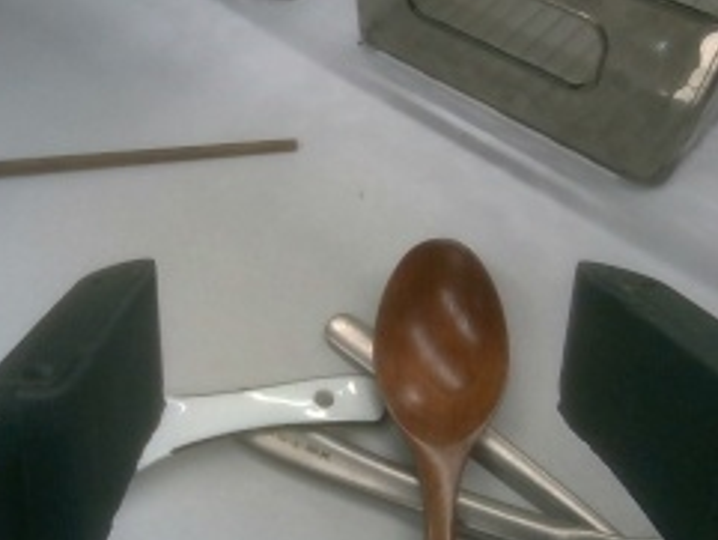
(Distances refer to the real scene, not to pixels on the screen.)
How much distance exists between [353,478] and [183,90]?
19.7 centimetres

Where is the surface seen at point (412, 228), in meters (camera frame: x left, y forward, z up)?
(-0.020, 0.250, 0.016)

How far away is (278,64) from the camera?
30.3cm

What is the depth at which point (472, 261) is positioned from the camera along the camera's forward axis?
212 millimetres

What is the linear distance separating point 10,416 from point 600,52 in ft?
0.70

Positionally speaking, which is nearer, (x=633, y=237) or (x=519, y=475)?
(x=519, y=475)

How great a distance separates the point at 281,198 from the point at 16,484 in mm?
204

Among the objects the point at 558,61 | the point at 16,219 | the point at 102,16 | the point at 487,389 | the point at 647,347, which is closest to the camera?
the point at 647,347

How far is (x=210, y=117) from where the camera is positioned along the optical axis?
289 mm

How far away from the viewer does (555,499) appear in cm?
19.3

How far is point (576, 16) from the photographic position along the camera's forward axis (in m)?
0.21

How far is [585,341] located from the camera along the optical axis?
0.320 feet

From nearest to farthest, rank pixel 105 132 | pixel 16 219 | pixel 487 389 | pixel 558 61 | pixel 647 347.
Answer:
pixel 647 347
pixel 487 389
pixel 558 61
pixel 16 219
pixel 105 132

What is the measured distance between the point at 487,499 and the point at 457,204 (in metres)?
0.11

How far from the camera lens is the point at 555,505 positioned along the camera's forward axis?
19.3 cm

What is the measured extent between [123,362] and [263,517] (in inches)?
5.29

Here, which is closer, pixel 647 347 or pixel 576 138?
pixel 647 347

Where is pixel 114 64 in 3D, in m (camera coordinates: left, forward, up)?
(0.123, 0.314, 0.103)

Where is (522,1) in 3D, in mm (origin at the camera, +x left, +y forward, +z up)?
(-57, 229, 94)

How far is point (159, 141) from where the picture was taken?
28.3 cm

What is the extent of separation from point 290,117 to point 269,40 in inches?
2.16

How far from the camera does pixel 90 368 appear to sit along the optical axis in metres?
0.07
